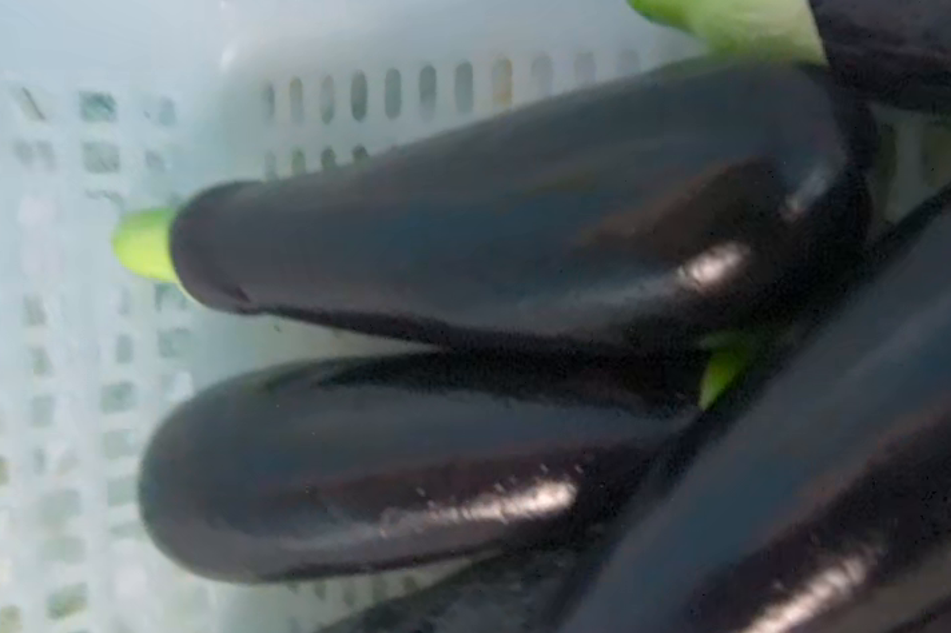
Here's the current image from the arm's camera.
Measure the width of the topmost eggplant at column 640, row 211 from the image.
3.8 centimetres
Give me the range from the camera to the topmost eggplant at column 640, row 211.
13.6 centimetres
